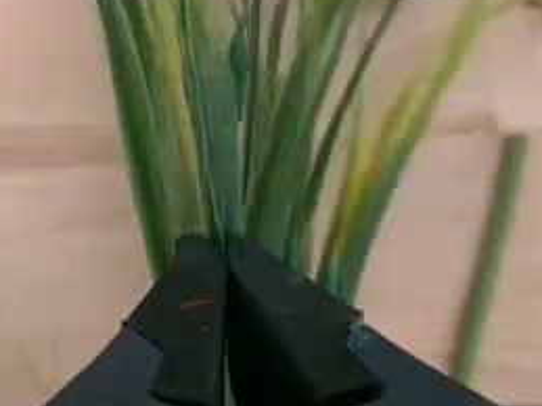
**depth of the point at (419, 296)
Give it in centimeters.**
20.8 centimeters

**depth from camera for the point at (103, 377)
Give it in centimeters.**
6.2 centimeters

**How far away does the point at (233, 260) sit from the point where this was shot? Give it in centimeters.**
9.4 centimeters

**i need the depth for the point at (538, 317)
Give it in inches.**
8.4 inches

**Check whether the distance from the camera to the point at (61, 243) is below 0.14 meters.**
No

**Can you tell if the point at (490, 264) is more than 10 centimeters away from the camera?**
Yes

